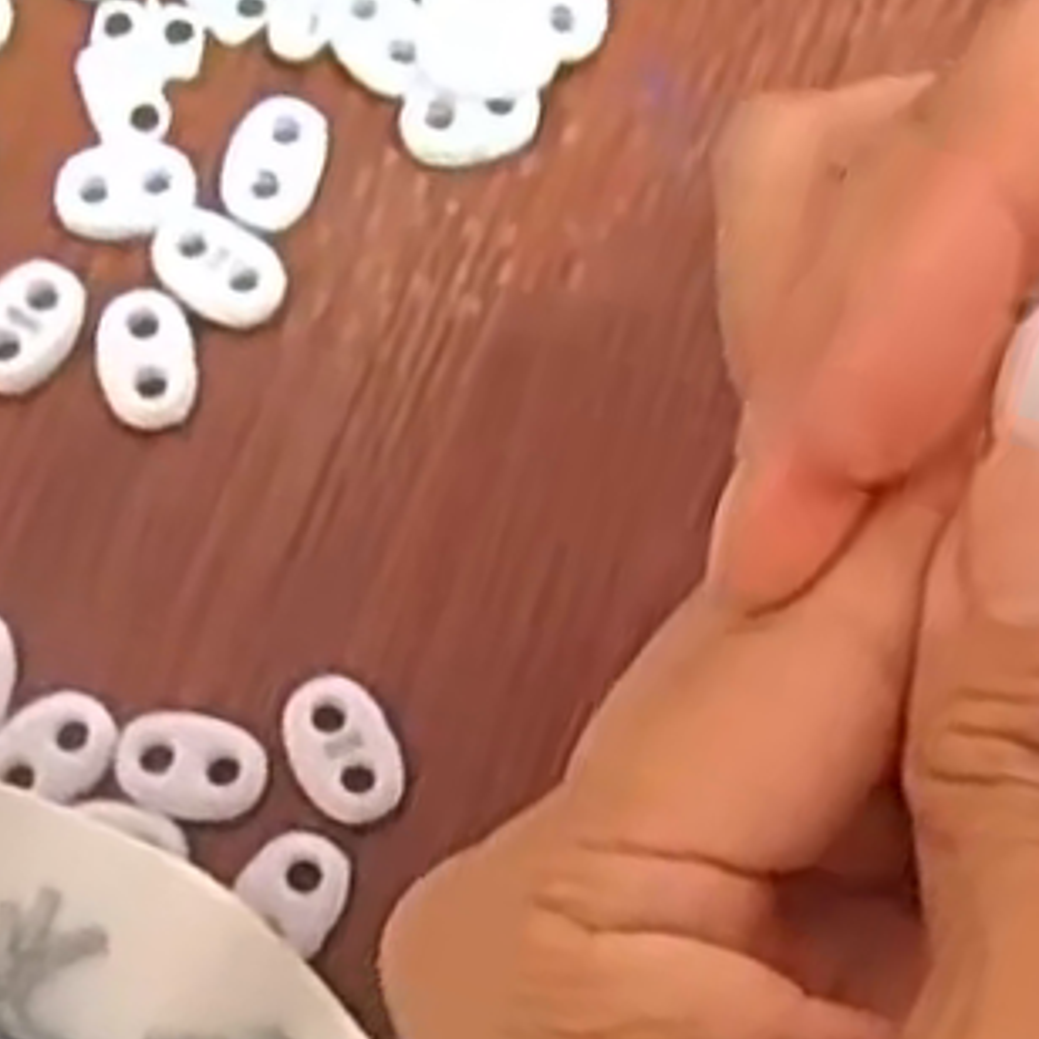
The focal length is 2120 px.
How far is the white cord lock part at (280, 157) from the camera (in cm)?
34.5
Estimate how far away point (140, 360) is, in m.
0.337
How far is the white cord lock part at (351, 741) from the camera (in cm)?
31.9
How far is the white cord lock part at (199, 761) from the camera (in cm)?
31.9
